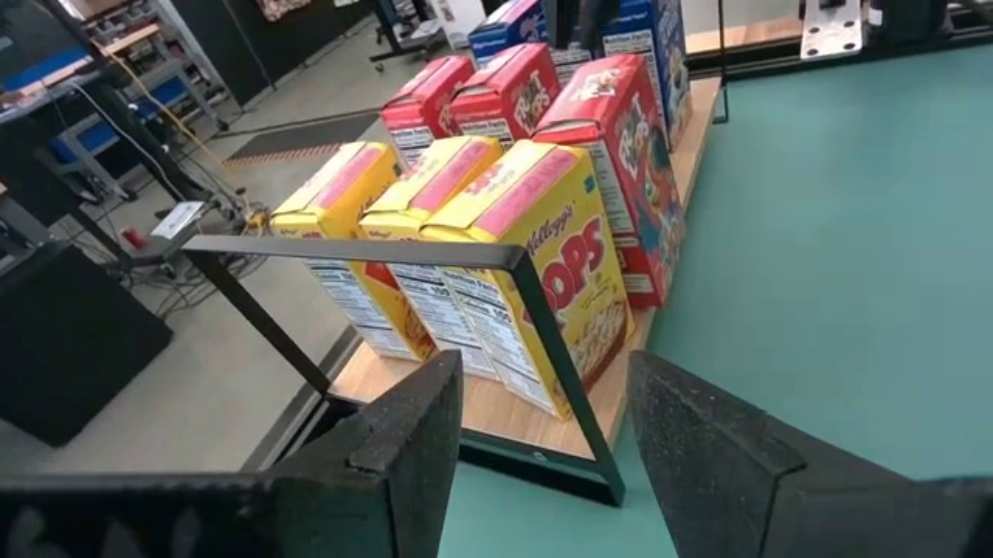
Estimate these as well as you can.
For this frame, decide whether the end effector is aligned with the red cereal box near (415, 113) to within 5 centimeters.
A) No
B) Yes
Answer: A)
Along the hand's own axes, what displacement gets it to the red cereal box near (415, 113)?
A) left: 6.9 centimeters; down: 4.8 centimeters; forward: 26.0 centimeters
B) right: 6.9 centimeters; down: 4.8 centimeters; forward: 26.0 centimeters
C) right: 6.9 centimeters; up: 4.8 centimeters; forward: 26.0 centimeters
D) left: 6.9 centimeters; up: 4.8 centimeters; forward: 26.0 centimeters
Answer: D)
